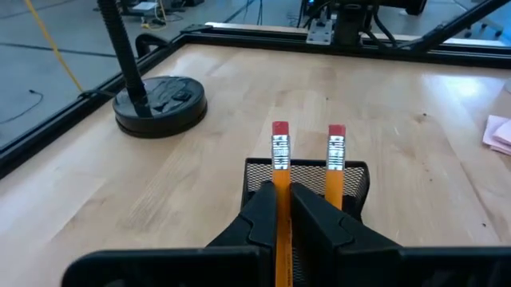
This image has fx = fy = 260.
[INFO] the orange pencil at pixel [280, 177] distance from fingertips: 0.6 cm.
